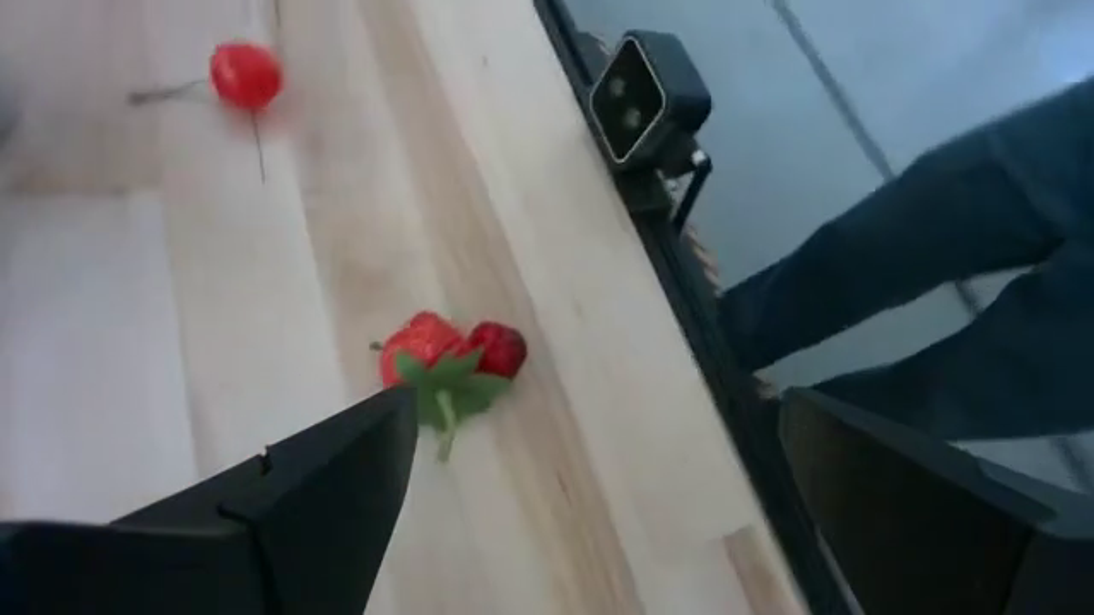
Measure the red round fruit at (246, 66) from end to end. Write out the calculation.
True size ≈ 2.5 cm
Opposite edges: (246, 43), (246, 110)
Size in the image = 110 − 43 = 67 px
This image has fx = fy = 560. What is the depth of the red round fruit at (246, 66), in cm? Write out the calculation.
Distance from the camera = focal length × true size / size in the image = 560 × 2.5 / 67 = 20.9 cm
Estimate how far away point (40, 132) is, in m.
0.193
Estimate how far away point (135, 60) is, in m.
0.217
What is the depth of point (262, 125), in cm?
22.3
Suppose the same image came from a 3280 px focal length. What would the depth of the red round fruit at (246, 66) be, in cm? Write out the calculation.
Distance from the camera = focal length × true size / size in the image = 3280 × 2.5 / 67 = 122.4 cm
